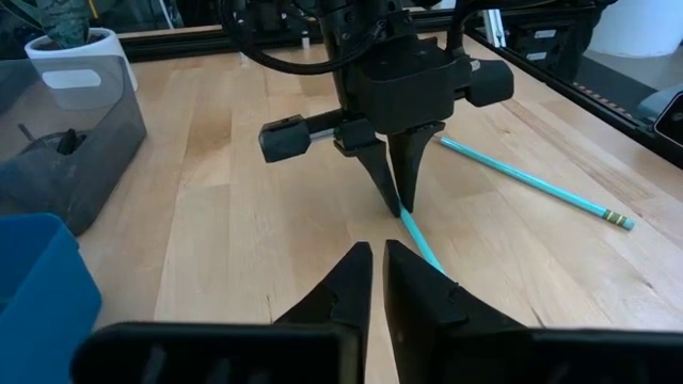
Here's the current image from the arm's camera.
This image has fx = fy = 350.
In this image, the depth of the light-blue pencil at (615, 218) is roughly 27.3 cm.
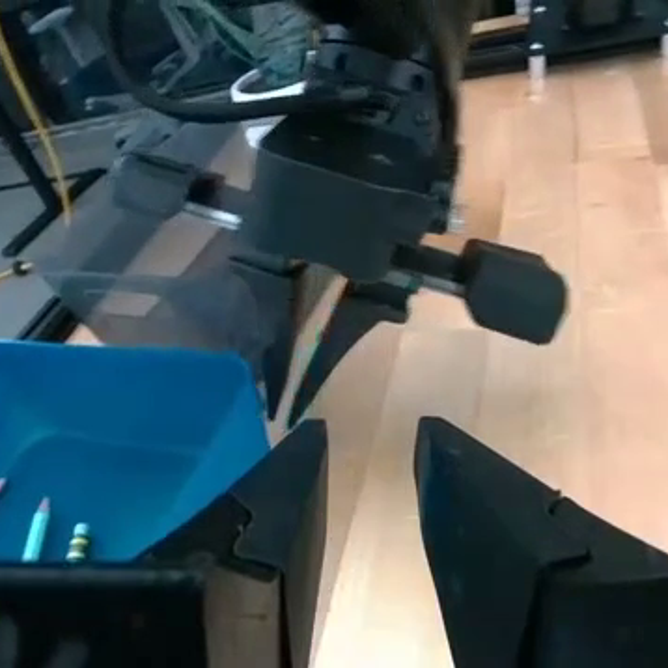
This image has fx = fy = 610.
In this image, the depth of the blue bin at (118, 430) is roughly 32.1 cm.
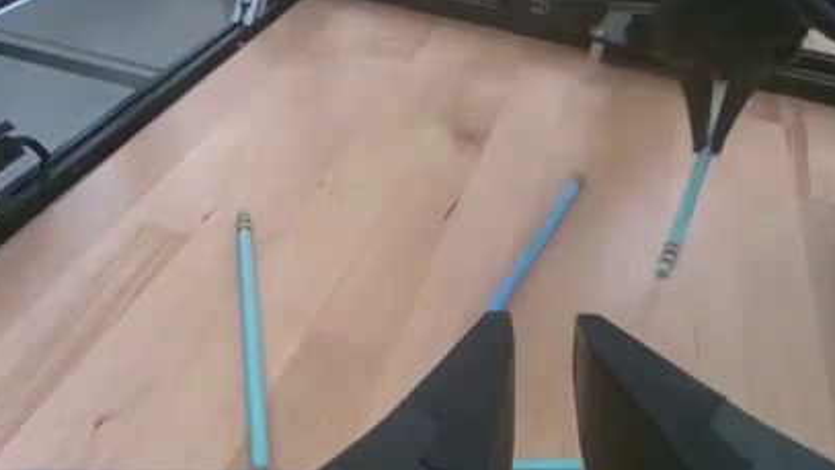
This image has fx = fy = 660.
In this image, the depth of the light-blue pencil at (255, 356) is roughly 33.1 cm.
